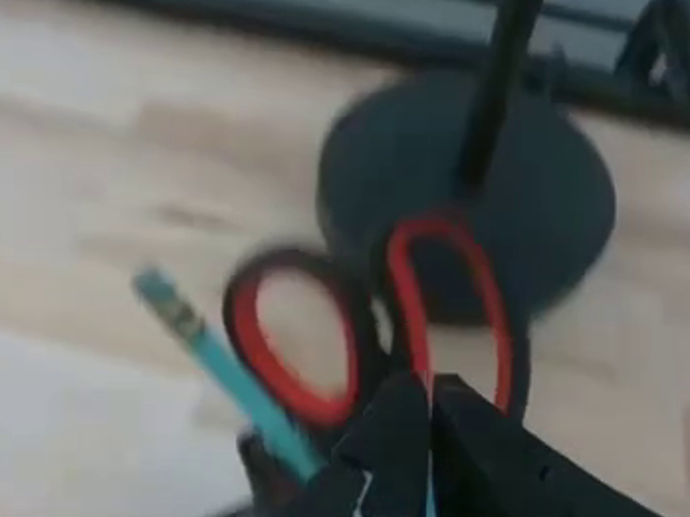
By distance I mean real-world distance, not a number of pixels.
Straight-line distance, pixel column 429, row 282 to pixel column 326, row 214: 62 mm.
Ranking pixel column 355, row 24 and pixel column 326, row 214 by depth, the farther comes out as pixel column 355, row 24.
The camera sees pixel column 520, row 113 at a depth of 357 mm.
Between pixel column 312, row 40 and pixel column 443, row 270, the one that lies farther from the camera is pixel column 312, row 40.
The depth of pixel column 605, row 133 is 386 mm.
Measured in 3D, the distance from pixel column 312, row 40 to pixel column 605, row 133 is 190 mm.
